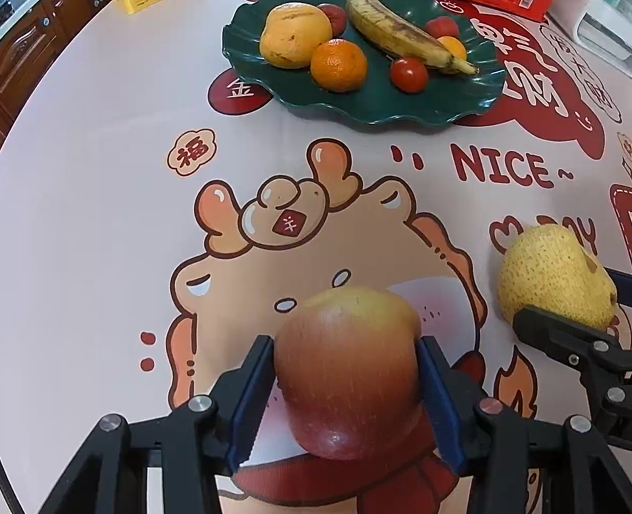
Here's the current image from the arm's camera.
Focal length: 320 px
Next, the distance between the spot at pixel (x=359, y=389) and the spot at pixel (x=450, y=292).
1) 0.20 metres
2) 0.10 metres
3) 0.05 metres
4) 0.41 metres
2) 0.10 metres
Is the spot at pixel (x=533, y=481) nearer than 0.09 metres to the camera or not?
1) No
2) Yes
1) No
Find the distance between the spot at pixel (x=450, y=292) and the camera.
1) 0.09 metres
2) 0.52 metres
3) 0.29 metres
4) 0.16 metres
4) 0.16 metres
Is it the case that the spot at pixel (x=495, y=91) is closer to the camera than the spot at pixel (x=302, y=350)?
1) Yes
2) No
2) No
what is distance of the spot at pixel (x=378, y=208) to the camera
1) 0.18 metres
2) 0.09 metres
1) 0.18 metres
Please determine whether the spot at pixel (x=359, y=389) is closer to the camera than the spot at pixel (x=437, y=128).
1) Yes
2) No
1) Yes
